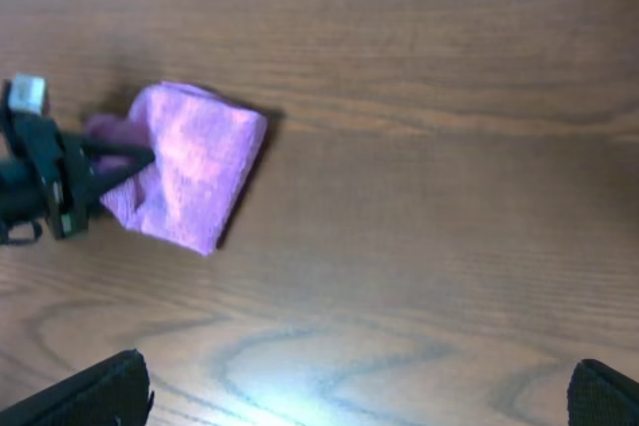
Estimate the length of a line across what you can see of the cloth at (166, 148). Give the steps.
Real span ≈ 14.7 cm
Endpoints: (132, 229), (193, 88)
Apparent span = √((193 − 132)² + (229 − 88)²) = 154 px
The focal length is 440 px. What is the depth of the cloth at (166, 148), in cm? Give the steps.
Distance from the camera = focal length × real span / apparent span = 440 × 14.7 / 154 = 42.0 cm
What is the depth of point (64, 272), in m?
0.43
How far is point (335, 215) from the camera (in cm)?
38.4
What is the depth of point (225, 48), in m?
0.45
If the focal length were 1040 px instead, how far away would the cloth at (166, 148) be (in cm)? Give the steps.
Distance from the camera = focal length × real span / apparent span = 1040 × 14.7 / 154 = 99.3 cm
